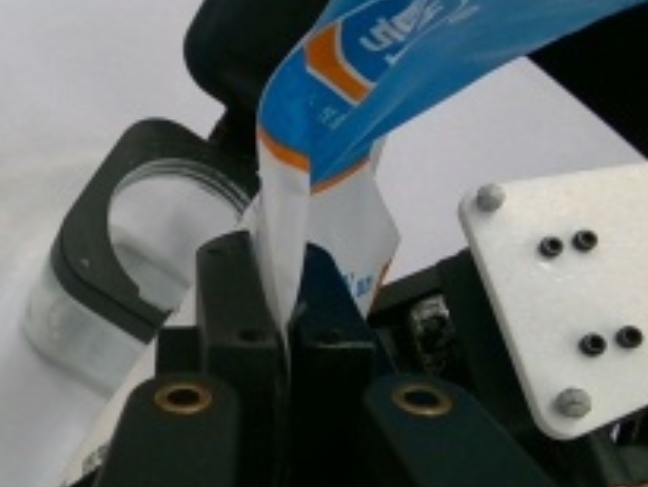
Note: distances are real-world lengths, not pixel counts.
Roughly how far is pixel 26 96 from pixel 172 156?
0.12 meters

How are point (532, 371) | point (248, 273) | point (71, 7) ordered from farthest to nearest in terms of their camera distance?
1. point (71, 7)
2. point (532, 371)
3. point (248, 273)

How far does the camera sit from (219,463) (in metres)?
0.06

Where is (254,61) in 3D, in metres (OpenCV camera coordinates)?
(-0.024, -0.060, 0.229)

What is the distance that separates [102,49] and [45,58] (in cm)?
3.2

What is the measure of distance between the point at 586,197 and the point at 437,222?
0.828 feet

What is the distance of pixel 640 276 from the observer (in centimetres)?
15.2

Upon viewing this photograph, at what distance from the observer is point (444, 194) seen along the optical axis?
42.2 cm

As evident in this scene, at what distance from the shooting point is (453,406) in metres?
0.08

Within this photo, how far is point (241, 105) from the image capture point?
0.24 meters

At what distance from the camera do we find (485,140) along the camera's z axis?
1.525 feet

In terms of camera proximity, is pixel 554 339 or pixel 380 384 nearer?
pixel 380 384

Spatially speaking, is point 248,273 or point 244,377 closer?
point 244,377

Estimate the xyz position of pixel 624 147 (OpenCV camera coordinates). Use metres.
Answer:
(0.207, -0.067, 0.539)

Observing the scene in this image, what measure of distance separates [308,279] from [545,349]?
6.5cm

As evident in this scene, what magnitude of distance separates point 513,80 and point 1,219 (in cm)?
36.6

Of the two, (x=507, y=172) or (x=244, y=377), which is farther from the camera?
(x=507, y=172)

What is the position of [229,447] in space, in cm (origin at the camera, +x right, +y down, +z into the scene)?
(-0.9, 2.0, 6.6)

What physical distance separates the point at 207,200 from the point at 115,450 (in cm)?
27.7

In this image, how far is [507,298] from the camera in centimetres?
14.9

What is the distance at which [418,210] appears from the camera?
0.41 meters

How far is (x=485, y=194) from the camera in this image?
153mm

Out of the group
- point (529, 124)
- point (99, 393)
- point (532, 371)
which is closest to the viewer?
point (532, 371)
